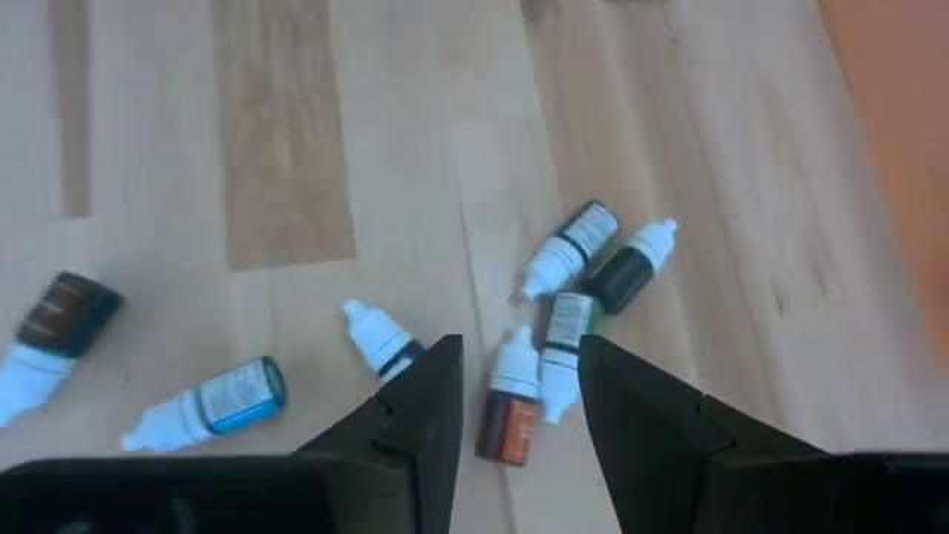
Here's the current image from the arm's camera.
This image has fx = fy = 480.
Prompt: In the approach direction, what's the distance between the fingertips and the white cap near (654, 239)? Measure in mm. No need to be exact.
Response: 90

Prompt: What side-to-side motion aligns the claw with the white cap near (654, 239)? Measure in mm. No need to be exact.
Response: 61 to the right

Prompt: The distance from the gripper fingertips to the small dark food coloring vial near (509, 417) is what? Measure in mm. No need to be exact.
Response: 64

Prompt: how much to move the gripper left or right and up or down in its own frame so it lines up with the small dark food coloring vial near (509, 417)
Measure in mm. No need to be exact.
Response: 1 to the right and 49 down

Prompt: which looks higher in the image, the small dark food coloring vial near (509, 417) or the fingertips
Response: the fingertips

